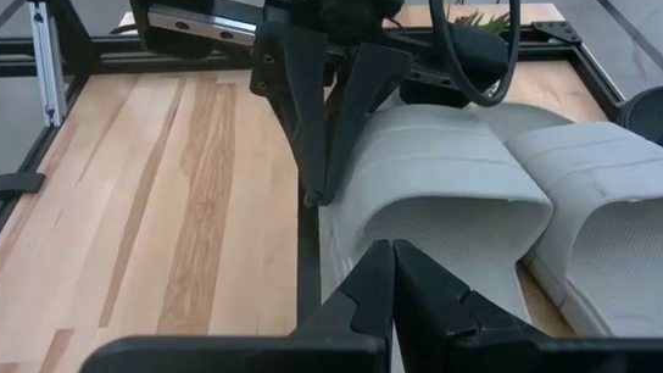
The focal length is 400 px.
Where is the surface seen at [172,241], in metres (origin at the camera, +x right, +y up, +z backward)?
(-0.160, -0.056, -0.407)

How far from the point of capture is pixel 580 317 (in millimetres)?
187

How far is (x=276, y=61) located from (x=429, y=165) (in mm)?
93

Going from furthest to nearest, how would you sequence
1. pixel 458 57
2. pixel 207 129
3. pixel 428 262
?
pixel 207 129 → pixel 458 57 → pixel 428 262

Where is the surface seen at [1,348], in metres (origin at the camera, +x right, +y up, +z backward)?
(-0.278, -0.136, -0.347)

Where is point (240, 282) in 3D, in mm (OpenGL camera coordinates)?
(-85, -90, -378)

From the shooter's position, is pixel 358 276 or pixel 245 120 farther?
pixel 245 120

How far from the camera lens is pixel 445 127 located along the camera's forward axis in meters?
0.219

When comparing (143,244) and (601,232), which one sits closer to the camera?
(601,232)

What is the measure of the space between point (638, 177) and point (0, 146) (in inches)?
24.97

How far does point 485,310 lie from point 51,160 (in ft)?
1.807

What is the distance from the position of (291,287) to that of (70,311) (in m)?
0.198

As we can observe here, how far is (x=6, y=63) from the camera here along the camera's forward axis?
58.0 cm

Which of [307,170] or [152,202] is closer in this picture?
[307,170]

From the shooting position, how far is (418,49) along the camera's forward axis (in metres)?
0.221

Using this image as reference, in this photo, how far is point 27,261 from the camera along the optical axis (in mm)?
397

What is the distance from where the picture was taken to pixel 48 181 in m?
0.461

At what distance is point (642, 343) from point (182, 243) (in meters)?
0.414

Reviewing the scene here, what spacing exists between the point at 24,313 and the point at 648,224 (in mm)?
480

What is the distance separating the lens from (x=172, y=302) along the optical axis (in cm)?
36.6

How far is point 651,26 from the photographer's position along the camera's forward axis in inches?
85.38

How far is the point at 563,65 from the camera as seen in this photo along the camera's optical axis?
579mm

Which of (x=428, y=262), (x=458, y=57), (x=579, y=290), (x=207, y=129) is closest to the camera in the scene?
(x=428, y=262)
